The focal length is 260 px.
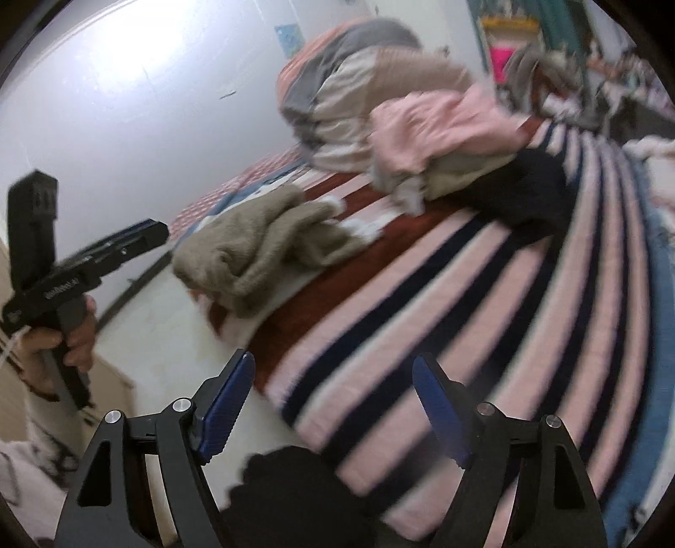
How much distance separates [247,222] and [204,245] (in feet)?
0.234

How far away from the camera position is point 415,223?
0.376 meters

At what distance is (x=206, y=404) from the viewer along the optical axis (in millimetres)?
74

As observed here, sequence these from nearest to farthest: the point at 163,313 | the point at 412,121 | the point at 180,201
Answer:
the point at 412,121, the point at 163,313, the point at 180,201

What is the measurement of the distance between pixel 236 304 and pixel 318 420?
0.606 ft

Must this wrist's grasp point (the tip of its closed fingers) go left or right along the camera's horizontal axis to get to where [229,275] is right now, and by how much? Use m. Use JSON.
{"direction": "left", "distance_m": 0.122}

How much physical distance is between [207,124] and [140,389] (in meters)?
1.911

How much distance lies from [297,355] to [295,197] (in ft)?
0.803

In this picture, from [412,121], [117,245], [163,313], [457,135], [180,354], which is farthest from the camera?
[163,313]

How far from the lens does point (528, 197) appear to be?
25.5 cm

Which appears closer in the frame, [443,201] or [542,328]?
[542,328]

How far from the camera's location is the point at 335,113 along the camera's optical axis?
55.0 centimetres

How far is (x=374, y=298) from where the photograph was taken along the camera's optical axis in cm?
29.6

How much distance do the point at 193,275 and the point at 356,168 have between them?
44.4cm

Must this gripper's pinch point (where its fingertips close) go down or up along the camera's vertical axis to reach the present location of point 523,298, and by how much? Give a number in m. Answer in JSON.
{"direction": "up", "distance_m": 0.024}

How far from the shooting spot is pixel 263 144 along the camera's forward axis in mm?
1956

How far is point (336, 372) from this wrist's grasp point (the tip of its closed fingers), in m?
0.125

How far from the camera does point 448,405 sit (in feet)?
0.246

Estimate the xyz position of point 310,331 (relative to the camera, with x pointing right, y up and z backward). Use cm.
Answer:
(-2.3, -5.1, -29.1)

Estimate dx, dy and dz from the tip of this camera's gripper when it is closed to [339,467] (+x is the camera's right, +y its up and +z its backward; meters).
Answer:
(0.006, -0.115, -0.050)

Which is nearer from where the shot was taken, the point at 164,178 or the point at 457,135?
the point at 457,135

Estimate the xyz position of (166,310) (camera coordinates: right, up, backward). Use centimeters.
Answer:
(-104.7, -15.0, -141.3)

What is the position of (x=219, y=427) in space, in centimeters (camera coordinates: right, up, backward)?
(-3.8, -4.8, -7.3)

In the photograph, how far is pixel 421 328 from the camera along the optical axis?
25.0cm

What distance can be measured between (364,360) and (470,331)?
0.111m

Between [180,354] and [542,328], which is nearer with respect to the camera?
[542,328]

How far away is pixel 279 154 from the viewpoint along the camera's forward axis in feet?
3.234
